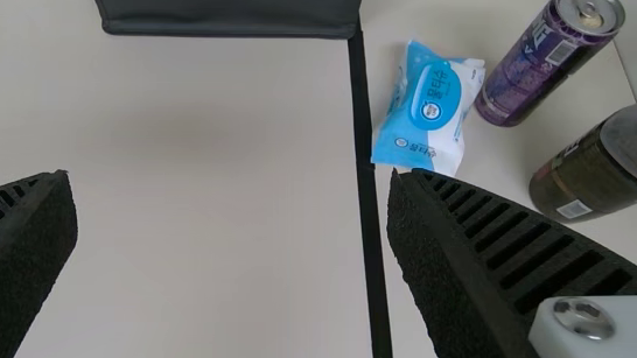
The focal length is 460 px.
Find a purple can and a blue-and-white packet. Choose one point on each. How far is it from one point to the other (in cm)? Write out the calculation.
Purple can: pixel (540, 61), depth: about 41.1 cm
Blue-and-white packet: pixel (429, 112), depth: about 44.3 cm
Difference across the image: about 10.0 cm
Depth difference = 44.3 - 41.1 = 3.2 cm
Distance = sqrt(difference across the image^2 + depth difference^2) = sqrt(10.0^2 + 3.2^2) = 10.5 cm
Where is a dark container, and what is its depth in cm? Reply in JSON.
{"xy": [588, 175], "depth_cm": 38.2}
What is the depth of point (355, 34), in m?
0.55
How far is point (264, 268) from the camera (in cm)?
43.2
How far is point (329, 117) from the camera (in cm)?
50.2
